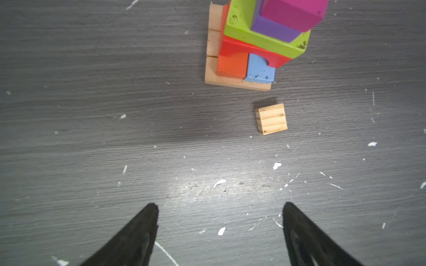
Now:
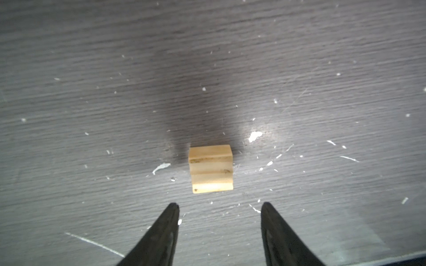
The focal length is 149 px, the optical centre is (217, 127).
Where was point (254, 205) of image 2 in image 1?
[276, 219]
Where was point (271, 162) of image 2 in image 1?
[287, 184]
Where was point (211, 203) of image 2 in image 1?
[247, 214]
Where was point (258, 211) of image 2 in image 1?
[279, 225]
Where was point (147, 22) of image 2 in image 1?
[228, 105]
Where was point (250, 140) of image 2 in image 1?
[274, 168]
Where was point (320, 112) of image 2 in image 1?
[313, 154]
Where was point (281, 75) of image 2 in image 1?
[290, 132]
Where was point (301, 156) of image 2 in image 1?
[305, 182]
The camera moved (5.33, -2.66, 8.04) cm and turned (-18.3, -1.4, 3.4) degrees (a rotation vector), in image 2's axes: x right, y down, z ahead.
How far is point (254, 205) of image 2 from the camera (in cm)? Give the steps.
Same point in image 1: (276, 219)
Lens distortion: small, but non-square pixels can throw off triangulation
Depth ≈ 13.9 cm
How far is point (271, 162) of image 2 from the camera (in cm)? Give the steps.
Same point in image 1: (287, 184)
Lens distortion: small
Without the rotation = (287, 184) rotated by (18.3, 1.4, -3.4) degrees = (289, 130)
Shift in y = 130 - 162 = -32 px
Pixels from centre = 130 - 127 = 3 px
Depth = (focal length × move down - pixels from centre × move ahead) / shift = (149 × (-2.66) - 3 × 8.04) / (-32) = (-396.34 - 24.12) / (-32) = -420.46 / (-32) = 13.1 cm
